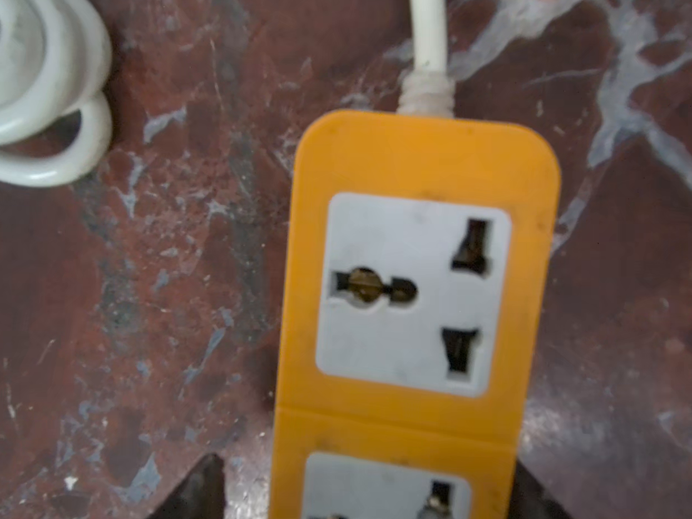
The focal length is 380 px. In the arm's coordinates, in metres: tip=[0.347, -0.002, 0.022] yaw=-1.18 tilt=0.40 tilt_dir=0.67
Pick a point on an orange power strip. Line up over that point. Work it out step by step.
Orange power strip: at (411, 165)
Going straight down, the gripper lands at: (357, 472)
Offset right in the picture ≈ 0.011 m
Offset up in the picture ≈ 0.069 m
Picture right, in the arm's axes = (cos(yaw), sin(yaw)) = (cos(-1.18), sin(-1.18)) = (0.381, -0.925)
Picture up, in the arm's axes = (-sin(yaw), cos(yaw)) = (0.925, 0.381)
Move = offset right · picture right + offset up · picture up = 0.011 · (0.381, -0.925) + 0.069 · (0.925, 0.381) = (0.068, 0.016) m
New position = tip + move = (0.347, -0.002) + (0.068, 0.016) = (0.415, 0.014) m
Length of the move = √(0.068² + 0.016²) = 0.070 m
Lined up already (within 0.02 m)? 0.070 ≥ 0.02, so no
